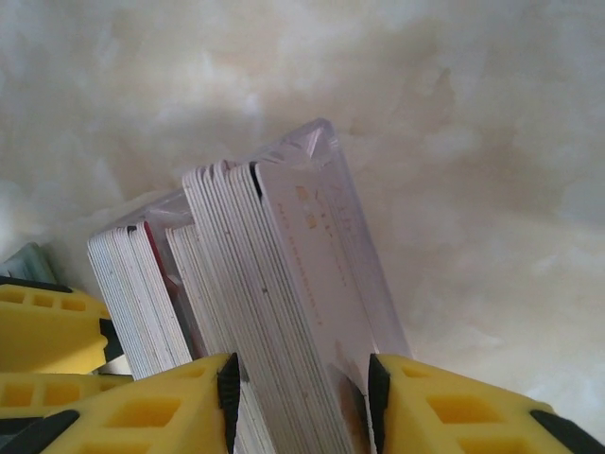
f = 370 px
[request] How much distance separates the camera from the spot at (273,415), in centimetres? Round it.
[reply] 9 cm
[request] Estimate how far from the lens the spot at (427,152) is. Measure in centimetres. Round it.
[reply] 14 cm
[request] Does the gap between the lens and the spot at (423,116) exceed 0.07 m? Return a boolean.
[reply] True
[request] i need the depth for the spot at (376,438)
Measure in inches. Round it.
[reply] 3 in
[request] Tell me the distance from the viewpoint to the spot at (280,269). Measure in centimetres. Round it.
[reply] 9 cm
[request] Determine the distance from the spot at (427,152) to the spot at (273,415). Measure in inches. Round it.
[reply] 4 in
